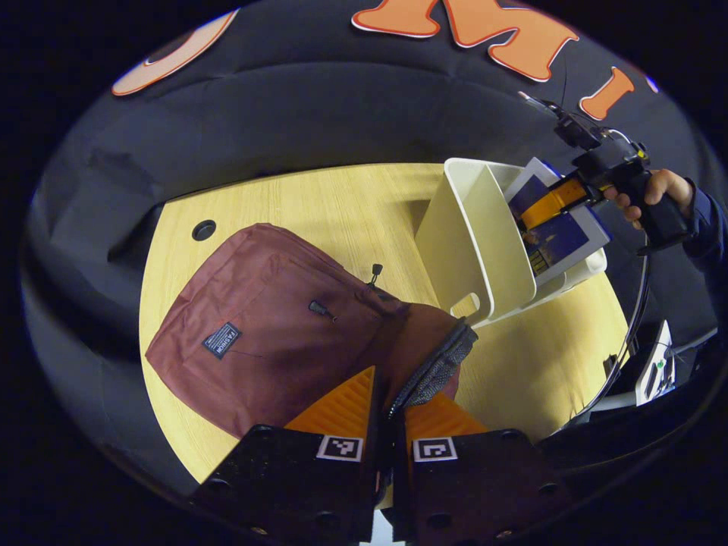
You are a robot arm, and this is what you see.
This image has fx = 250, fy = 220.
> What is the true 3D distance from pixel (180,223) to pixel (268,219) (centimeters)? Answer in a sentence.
A string stretched from pixel (180,223) to pixel (268,219) would measure 22.5 cm.
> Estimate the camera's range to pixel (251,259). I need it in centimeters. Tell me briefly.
The camera's distance to pixel (251,259) comes out to 28.8 cm.
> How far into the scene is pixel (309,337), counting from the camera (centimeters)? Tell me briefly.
Pixel (309,337) is at a depth of 27.9 cm.
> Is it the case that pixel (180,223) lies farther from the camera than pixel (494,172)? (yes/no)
yes
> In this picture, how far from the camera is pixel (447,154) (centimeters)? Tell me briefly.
Looking through the camera, pixel (447,154) is about 49.7 cm away.
